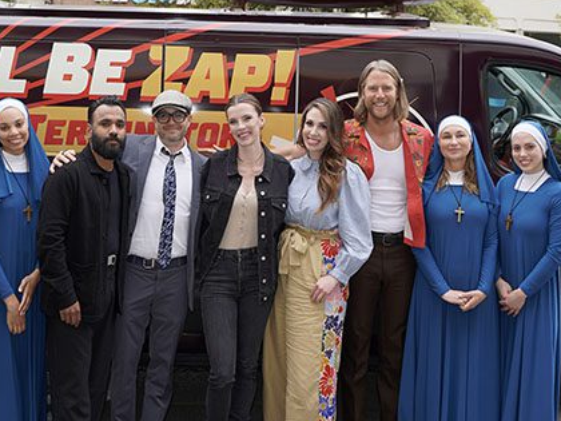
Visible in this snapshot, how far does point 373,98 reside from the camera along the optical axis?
4.50 m

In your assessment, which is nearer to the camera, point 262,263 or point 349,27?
point 262,263

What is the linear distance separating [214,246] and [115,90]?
124cm

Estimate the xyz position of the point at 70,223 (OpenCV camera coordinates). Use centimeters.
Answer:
(-94, 6, 410)

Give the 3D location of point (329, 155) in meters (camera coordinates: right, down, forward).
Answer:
(0.23, -0.26, 4.44)

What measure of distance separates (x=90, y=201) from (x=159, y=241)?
0.48 metres

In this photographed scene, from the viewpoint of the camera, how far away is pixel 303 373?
4.57 meters

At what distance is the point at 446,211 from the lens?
4.54 metres

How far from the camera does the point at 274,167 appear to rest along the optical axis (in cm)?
443

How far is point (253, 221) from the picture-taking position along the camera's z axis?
4.42 meters

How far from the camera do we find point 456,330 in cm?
468

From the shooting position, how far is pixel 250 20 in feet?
17.5

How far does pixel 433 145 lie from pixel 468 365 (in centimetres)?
112

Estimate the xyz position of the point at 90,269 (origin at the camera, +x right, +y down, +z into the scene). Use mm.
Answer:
(-859, 264, 4153)

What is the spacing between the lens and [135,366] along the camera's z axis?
461 centimetres

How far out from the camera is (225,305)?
14.5 ft

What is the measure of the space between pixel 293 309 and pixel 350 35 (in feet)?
5.38

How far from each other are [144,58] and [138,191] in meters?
1.02

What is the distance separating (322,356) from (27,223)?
1571 millimetres

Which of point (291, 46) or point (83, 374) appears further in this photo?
point (291, 46)
